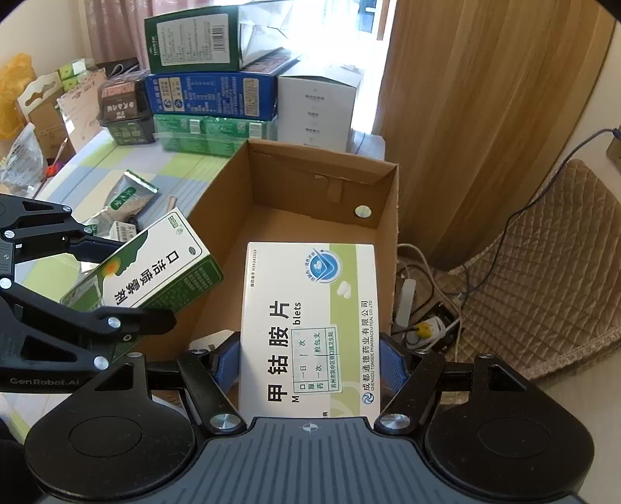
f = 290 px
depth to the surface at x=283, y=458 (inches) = 1.9
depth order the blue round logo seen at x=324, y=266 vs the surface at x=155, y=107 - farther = surface at x=155, y=107
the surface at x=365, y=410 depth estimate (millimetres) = 107
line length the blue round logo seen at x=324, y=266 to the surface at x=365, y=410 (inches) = 2.5
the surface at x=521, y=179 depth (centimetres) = 44.9
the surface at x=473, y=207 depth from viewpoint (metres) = 0.557
